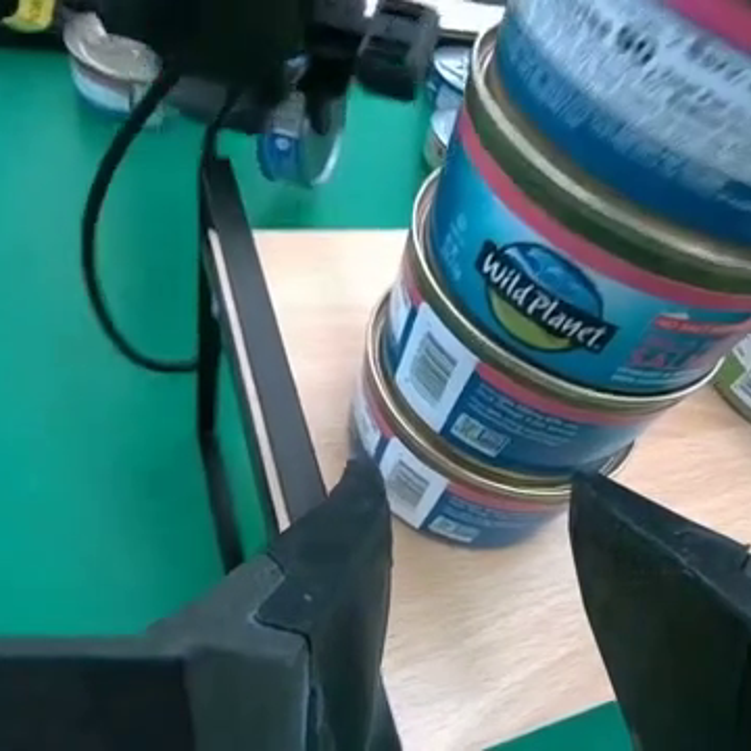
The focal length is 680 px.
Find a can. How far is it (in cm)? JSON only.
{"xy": [601, 291], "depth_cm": 12.0}
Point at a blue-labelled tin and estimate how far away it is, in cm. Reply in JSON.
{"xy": [480, 507], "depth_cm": 18.2}
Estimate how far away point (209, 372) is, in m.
0.32
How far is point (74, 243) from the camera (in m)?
0.43
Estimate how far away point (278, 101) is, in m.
0.29
